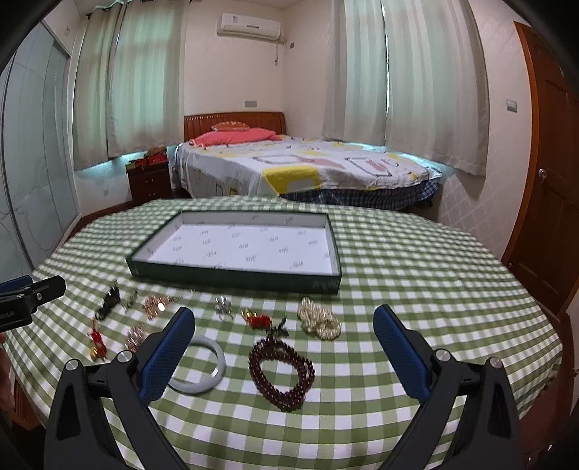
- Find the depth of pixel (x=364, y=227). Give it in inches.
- Its depth is about 18.6 inches.
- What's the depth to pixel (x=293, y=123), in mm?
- 2615 millimeters.
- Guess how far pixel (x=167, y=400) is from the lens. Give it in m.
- Close to 0.150 meters.
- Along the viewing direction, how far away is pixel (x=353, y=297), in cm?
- Estimated at 28.2 centimeters.
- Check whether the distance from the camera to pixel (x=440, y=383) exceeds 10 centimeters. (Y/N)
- N
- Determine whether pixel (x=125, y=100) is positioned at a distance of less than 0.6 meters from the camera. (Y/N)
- N
